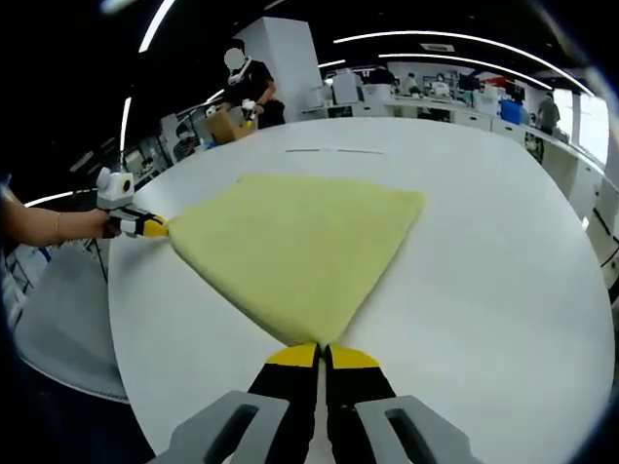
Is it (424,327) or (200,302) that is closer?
(424,327)

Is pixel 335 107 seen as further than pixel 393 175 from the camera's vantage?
Yes

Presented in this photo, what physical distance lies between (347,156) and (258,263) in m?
0.323

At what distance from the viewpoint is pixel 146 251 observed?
301mm

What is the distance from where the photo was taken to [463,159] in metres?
0.332

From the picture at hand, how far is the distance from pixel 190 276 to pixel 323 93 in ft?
8.897

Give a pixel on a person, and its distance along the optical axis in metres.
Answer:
(252,89), 1.253 metres

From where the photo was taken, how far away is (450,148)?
0.391 metres

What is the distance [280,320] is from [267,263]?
64mm

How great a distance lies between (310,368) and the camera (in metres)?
0.077

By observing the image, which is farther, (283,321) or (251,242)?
(251,242)

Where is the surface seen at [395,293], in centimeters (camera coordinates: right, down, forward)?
(6.6, 4.7, 14.4)

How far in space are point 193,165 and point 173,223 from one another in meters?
0.776

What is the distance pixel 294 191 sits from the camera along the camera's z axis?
0.310 metres

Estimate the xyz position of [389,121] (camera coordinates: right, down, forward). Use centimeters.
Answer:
(33.0, -47.8, 74.2)

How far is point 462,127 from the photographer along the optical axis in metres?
0.600

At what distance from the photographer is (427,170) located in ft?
1.006

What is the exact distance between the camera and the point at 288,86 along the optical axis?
232.6 centimetres
